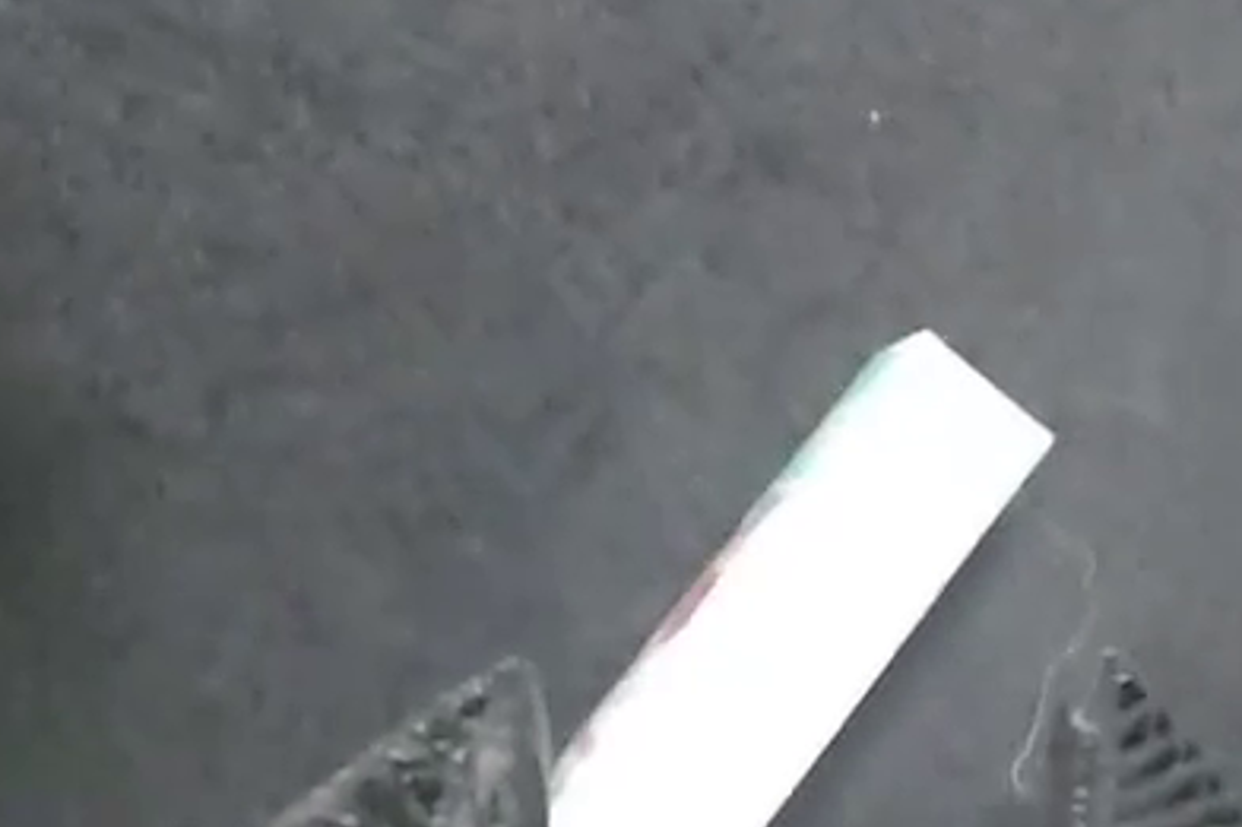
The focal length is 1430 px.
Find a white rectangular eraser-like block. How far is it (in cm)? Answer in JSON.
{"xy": [742, 685], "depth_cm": 14.9}
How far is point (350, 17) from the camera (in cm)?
15.4
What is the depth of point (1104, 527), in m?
0.162
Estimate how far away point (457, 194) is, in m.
0.155
